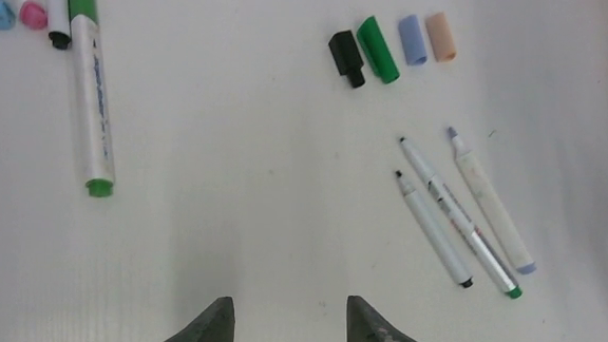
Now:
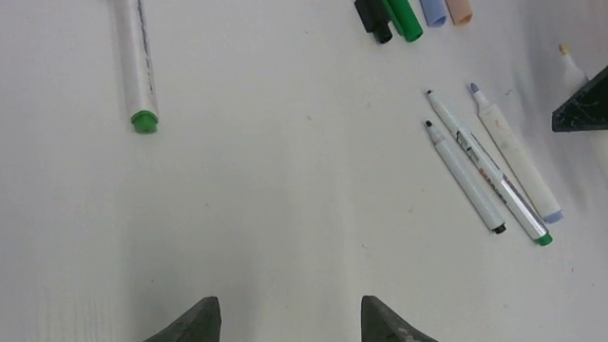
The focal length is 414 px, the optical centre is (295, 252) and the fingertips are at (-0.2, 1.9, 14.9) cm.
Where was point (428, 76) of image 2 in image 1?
[404, 120]
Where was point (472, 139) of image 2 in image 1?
[444, 190]
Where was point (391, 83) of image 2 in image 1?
[362, 131]
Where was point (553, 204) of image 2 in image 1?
[525, 255]
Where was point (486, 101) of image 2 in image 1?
[463, 147]
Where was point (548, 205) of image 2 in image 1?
[521, 256]
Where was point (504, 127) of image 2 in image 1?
[480, 175]
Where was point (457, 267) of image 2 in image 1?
[419, 324]
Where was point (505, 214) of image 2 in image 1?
[474, 267]
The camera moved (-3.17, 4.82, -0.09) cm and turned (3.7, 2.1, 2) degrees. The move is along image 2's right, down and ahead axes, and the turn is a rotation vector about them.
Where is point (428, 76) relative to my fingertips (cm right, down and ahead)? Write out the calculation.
Match in image 1: (404, 120)
Lens distortion: small
With the camera's turn undone = (404, 120) rotated by (-3.7, -2.1, -2) degrees = (382, 147)
Disparity in y = 147 − 76 = 71 px
Pixels from centre = 147 − 252 = -105 px
Depth = (focal length × move down − pixels from centre × move ahead) ÷ disparity = (414 × 4.82 − (-105) × (-0.09)) ÷ 71 = (1995.48 − 9.45) ÷ 71 = 1986.03 ÷ 71 = 28.0 cm
Right of the camera = (x − centre x) × depth ÷ focal length = (428 − 295) × 28.0 ÷ 414 = 9.0 cm
Down from the camera = (y − centre y) × depth ÷ focal length = (76 − 252) × 28.0 ÷ 414 = -11.9 cm
From the fingertips = (right, down, depth) − fingertips = (9.0, -11.9, 28.0) − (-0.2, 1.9, 14.9) = (9.2, -13.8, 13.1) cm
Between the fingers? no
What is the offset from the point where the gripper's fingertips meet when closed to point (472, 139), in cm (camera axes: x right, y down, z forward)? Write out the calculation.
Match in image 1: (444, 190)
Lens distortion: small
With the camera's turn undone = (444, 190) rotated by (-3.7, -2.1, -2) degrees = (424, 213)
Disparity in y = 213 − 139 = 74 px
Pixels from centre = 213 − 252 = -39 px
Depth = (focal length × move down − pixels from centre × move ahead) ÷ disparity = (414 × 4.82 − (-39) × (-0.09)) ÷ 74 = (1995.48 − 3.51) ÷ 74 = 1991.97 ÷ 74 = 26.9 cm
Right of the camera ≈ 11.7 cm
Down from the camera ≈ -7.4 cm
From the fingertips = (right, down, depth) − fingertips = (11.7, -7.4, 26.9) − (-0.2, 1.9, 14.9) = (11.9, -9.3, 12.0) cm
Between the fingers? no
